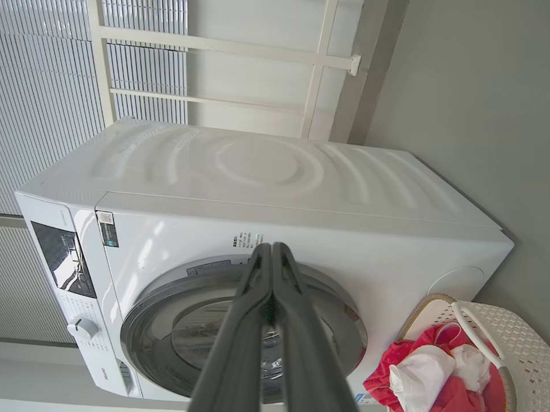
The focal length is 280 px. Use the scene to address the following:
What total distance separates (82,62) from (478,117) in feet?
4.944

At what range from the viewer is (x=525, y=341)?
41.0 cm

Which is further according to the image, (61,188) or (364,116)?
(364,116)

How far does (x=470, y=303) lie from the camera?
46.5 cm

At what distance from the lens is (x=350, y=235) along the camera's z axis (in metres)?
0.459

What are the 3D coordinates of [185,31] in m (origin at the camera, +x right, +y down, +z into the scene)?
(-0.382, -0.741, 1.220)

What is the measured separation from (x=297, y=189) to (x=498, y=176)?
0.405 metres

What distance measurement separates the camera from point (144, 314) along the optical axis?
489mm

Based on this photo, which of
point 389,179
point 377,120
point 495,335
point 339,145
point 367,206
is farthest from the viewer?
point 377,120

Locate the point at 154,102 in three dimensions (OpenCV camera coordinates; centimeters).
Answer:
(-58.6, -50.0, 137.1)

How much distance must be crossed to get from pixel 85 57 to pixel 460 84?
1432 millimetres

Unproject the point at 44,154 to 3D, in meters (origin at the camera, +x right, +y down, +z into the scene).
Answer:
(-1.170, -0.263, 1.376)

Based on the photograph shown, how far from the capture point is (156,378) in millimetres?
586

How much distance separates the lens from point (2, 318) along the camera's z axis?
1.789m

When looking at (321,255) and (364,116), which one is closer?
(321,255)

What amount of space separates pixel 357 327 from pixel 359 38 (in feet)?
3.946

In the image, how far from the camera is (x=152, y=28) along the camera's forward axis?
1199mm

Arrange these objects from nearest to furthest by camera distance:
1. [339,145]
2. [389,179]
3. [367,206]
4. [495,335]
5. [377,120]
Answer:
[495,335], [367,206], [389,179], [339,145], [377,120]

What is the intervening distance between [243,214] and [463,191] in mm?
526

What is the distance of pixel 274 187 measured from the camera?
1.795 feet

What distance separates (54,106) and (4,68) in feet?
0.822

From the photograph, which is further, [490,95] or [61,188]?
[490,95]

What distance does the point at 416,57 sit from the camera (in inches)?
36.64
